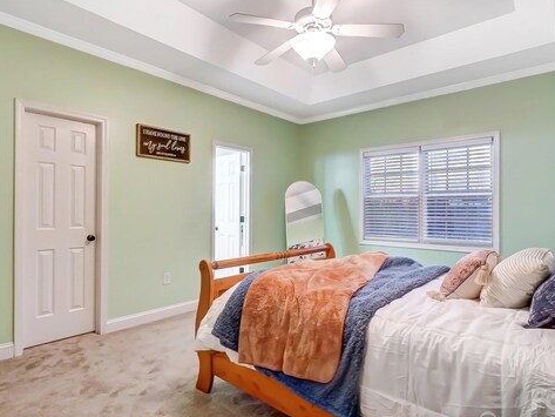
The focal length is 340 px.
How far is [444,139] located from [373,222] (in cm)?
135

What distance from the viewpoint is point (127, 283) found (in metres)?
3.30

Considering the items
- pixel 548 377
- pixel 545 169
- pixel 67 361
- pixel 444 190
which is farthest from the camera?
pixel 444 190

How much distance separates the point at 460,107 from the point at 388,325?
3324mm

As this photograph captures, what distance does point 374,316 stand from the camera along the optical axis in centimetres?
153

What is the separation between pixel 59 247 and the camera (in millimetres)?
2938

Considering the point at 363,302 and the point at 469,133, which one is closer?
the point at 363,302

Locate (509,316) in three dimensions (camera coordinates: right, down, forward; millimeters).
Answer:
(1031, 479, 1498)

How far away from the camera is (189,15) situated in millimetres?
3006

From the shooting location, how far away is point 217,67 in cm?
339

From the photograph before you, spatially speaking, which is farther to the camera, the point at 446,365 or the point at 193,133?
the point at 193,133

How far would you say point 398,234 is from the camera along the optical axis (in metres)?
4.38

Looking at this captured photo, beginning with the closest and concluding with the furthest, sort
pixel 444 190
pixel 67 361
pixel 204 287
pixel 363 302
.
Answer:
pixel 363 302
pixel 204 287
pixel 67 361
pixel 444 190

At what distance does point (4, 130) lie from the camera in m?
2.58

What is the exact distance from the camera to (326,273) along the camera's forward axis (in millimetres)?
2100

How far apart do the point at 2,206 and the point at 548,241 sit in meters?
4.88

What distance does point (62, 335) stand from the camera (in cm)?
296

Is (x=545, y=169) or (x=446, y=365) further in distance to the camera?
(x=545, y=169)

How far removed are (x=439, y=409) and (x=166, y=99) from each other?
138 inches

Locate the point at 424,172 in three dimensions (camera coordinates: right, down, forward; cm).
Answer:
(181, -45, 415)

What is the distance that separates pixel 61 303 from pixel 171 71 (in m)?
2.47

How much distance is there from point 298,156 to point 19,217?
144 inches

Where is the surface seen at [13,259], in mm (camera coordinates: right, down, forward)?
(-2060, 393, 2625)
